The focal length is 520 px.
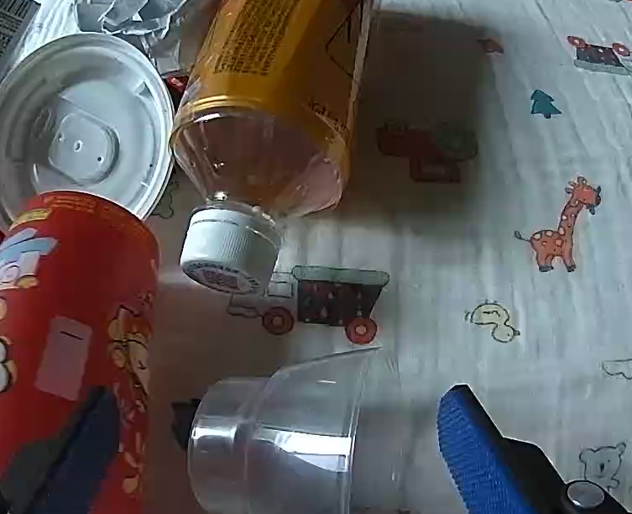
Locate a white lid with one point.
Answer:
(75, 133)

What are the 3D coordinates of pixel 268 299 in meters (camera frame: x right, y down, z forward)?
(-0.018, 0.016, 0.193)

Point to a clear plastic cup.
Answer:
(301, 477)

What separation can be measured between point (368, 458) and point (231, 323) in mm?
70

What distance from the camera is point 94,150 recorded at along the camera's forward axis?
19.8 centimetres

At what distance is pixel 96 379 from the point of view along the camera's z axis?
12.2cm

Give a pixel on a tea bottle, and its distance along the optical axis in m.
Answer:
[284,65], 0.160 m

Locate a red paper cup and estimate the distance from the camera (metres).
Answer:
(49, 351), 0.117 metres

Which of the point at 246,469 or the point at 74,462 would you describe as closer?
the point at 74,462

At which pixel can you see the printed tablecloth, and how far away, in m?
(612, 158), 0.214 m

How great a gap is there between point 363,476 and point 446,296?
0.072 metres

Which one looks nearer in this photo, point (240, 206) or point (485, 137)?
point (240, 206)

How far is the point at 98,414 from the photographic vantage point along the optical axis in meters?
0.094

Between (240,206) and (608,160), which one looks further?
(608,160)

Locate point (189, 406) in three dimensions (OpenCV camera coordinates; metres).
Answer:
(-0.045, 0.053, 0.176)

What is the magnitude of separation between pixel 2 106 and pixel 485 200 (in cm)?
21.2

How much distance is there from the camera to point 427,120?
227 mm

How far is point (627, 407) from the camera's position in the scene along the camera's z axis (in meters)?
0.165

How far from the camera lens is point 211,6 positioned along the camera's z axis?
0.648 ft

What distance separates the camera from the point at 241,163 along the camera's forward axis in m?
0.162

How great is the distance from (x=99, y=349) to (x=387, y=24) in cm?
22.3

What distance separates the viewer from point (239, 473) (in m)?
0.122
